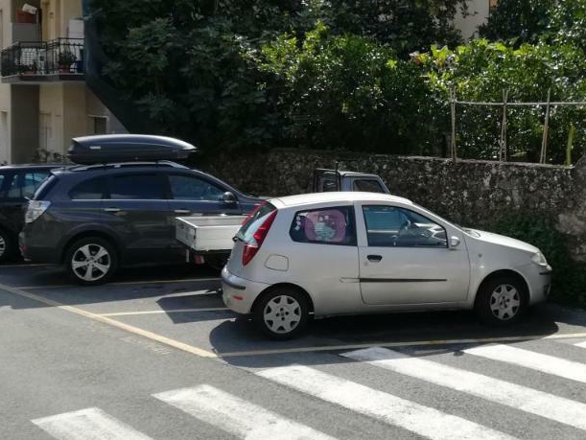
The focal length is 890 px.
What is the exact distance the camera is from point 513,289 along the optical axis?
1004 cm

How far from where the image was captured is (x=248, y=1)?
67.2 feet

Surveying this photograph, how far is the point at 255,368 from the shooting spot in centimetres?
857

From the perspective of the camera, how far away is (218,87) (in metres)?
18.9

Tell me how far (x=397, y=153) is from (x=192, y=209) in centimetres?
424

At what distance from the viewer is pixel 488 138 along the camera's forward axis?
46.7ft

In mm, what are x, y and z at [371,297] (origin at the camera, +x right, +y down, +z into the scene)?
(855, 833, 9671)

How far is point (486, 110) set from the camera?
14.1m

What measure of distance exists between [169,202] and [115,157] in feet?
3.86

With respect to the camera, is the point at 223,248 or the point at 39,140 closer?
the point at 223,248

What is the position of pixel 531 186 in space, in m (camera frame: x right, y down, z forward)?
(3.34, -0.46, 12.23)

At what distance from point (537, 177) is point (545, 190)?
8.8 inches

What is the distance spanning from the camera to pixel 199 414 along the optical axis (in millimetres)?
7192

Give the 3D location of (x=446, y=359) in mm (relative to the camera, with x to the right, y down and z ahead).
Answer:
(1509, 1367, 8772)

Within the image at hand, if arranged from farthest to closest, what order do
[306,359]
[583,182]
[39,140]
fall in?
1. [39,140]
2. [583,182]
3. [306,359]

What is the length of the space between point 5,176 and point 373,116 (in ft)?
21.9

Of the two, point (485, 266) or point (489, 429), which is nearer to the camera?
point (489, 429)

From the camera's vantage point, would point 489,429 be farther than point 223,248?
No

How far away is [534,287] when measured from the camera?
10107 millimetres

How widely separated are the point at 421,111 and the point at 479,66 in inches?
50.1

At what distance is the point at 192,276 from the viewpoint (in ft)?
46.3

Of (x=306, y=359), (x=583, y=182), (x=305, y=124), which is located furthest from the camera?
(x=305, y=124)

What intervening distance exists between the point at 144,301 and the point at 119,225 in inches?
70.4
